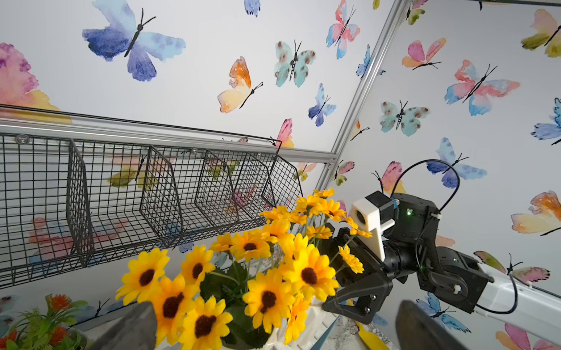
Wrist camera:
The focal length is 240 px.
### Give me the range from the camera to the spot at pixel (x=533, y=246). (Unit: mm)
~631 millimetres

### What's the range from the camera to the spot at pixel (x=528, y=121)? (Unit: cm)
~63.1 centimetres

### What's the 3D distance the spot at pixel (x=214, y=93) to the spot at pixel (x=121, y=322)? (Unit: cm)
~47.0 centimetres

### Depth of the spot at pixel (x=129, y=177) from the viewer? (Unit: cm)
~44.6 centimetres

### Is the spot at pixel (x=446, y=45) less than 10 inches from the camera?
no

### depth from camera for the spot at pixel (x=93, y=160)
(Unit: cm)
~38.7 centimetres

